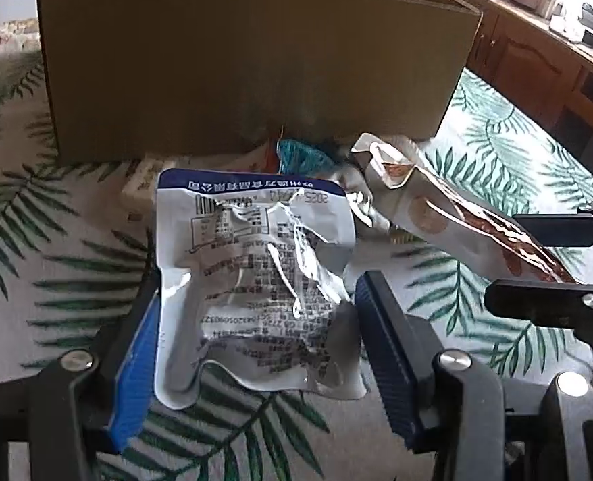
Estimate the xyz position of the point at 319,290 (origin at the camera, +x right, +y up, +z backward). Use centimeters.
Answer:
(0.6, -1.4, -11.4)

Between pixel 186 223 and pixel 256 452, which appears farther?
pixel 256 452

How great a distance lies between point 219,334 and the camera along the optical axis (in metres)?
0.102

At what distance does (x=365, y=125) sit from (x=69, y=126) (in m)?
0.210

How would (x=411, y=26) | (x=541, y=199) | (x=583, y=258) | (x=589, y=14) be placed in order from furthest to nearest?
1. (x=589, y=14)
2. (x=541, y=199)
3. (x=583, y=258)
4. (x=411, y=26)

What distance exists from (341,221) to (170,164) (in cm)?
14.5

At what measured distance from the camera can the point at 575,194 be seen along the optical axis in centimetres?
34.1

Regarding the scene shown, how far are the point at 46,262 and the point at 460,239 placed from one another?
0.667ft

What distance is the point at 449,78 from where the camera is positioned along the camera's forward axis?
296 millimetres

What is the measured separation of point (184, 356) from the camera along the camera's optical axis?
4.03 inches

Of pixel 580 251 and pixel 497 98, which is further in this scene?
pixel 497 98

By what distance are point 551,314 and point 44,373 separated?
17.2cm

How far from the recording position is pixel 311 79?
253mm

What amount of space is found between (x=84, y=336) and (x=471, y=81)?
512mm

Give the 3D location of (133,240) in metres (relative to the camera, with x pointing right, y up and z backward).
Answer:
(-0.088, -0.002, -0.214)

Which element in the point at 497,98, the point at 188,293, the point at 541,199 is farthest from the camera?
the point at 497,98

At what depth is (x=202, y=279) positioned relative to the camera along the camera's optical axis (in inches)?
4.48

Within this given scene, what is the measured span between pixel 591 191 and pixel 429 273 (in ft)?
0.862

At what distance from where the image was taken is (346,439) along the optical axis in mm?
165

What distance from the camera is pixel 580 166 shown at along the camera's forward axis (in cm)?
38.1

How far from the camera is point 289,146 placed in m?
0.263

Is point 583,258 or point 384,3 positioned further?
point 583,258

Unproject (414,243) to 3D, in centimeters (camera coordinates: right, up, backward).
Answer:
(7.5, -0.4, -25.7)
